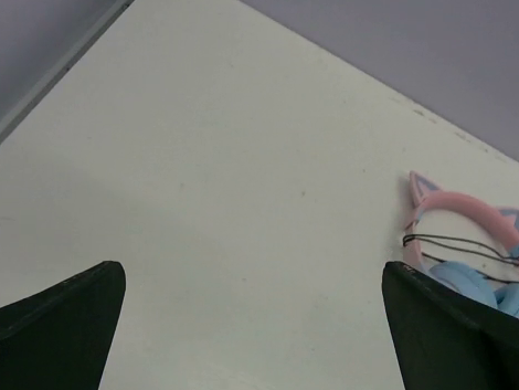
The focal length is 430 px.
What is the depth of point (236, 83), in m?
0.550
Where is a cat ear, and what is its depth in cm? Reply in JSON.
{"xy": [422, 188], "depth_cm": 56.2}
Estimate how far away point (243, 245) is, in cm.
46.4
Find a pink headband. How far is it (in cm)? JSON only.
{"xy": [500, 222], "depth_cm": 56.7}
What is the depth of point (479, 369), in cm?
8.2
